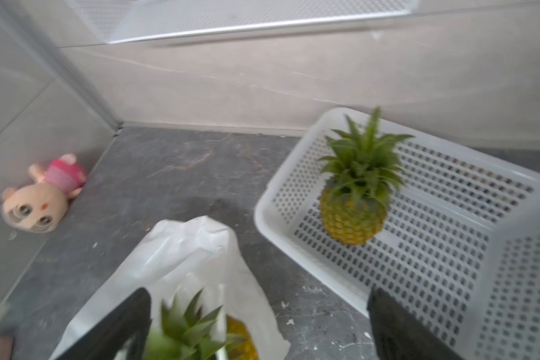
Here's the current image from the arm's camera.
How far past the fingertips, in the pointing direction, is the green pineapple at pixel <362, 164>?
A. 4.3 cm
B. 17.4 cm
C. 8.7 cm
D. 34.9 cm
B
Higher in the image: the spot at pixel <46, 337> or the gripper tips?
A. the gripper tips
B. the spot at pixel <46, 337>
A
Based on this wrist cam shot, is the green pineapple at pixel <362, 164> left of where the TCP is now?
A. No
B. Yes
A
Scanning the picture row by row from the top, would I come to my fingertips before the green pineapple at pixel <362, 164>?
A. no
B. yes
A
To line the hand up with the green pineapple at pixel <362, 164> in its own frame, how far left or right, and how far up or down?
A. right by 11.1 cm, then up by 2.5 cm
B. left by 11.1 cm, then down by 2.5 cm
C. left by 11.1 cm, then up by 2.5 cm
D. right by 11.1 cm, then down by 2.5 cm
D
